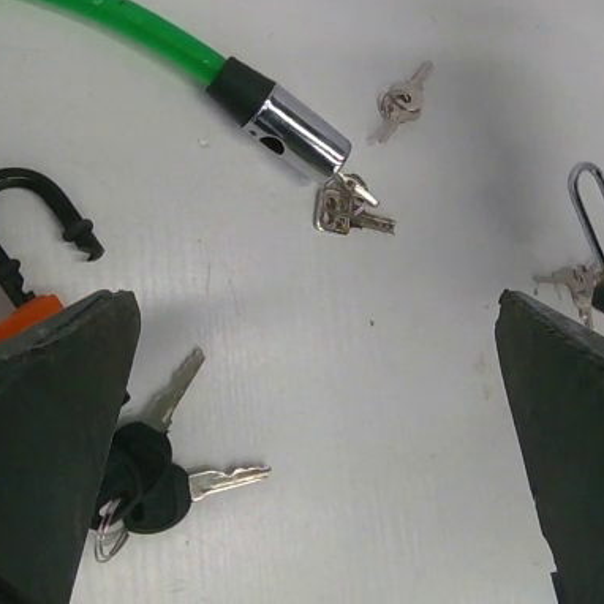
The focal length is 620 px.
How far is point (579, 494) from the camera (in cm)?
10.1
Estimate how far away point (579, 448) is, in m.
0.101
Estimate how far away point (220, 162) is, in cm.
23.8
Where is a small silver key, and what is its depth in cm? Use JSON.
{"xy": [400, 105], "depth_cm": 28.1}
